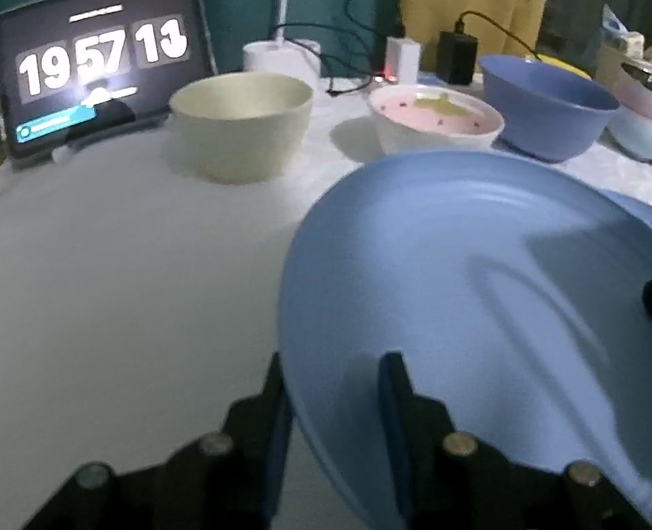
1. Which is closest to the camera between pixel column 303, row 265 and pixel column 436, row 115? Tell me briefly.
pixel column 303, row 265
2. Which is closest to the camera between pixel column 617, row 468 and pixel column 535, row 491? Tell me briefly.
pixel column 535, row 491
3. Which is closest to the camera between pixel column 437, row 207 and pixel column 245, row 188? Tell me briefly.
pixel column 437, row 207
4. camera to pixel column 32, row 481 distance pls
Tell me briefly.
Roughly 14.5cm.
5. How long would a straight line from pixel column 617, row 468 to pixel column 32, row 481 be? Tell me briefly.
Roughly 25.4cm in a straight line.
